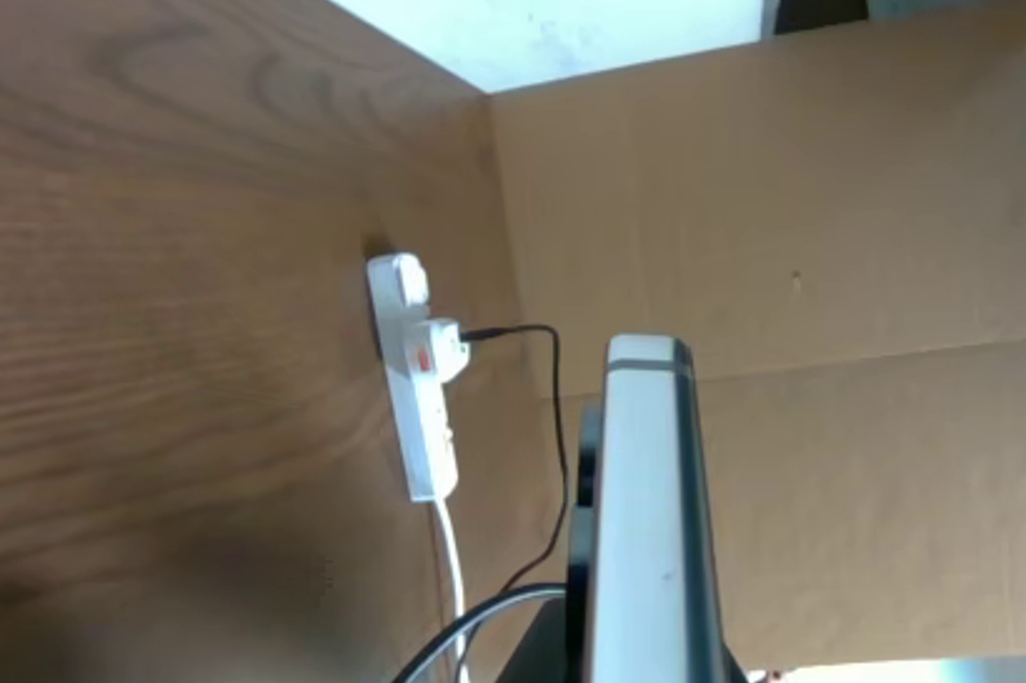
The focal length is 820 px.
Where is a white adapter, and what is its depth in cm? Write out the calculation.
Position in the image: (424, 349)
Opposite edges: (405, 254), (452, 487)
Size in the image = √((452 − 405)² + (487 − 254)²) = 238 px
Actual size ≈ 20.3 cm
Depth = focal length × actual size ÷ size in the image = 820 × 20.3 ÷ 238 = 69.9 cm
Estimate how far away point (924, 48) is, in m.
0.953
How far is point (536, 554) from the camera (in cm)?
99.0
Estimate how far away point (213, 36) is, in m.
0.494
